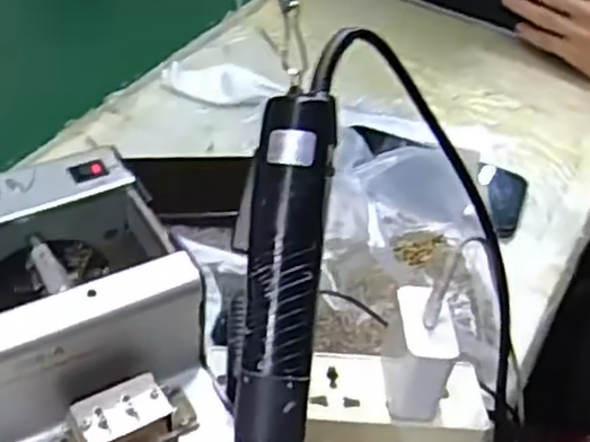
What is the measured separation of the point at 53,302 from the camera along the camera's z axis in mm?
360

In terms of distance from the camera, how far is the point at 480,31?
2.944ft

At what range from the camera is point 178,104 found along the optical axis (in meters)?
0.706

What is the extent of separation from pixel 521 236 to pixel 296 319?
33.7 centimetres

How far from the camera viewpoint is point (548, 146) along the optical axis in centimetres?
74.6

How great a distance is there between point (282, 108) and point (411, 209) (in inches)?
11.24

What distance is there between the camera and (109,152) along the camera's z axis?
1.457 ft

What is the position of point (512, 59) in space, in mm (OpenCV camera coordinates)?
(227, -172, 855)

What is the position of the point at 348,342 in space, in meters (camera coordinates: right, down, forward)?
(0.034, 0.081, 0.539)

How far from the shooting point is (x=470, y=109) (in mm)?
778

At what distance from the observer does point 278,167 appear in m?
0.381

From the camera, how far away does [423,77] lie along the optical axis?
0.818m

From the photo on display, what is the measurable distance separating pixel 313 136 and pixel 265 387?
0.395 feet

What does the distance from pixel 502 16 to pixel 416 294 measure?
49.6 cm

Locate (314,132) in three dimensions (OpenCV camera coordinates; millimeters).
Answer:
(8, -43, 377)

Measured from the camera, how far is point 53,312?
1.170 feet

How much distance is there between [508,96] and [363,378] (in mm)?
411
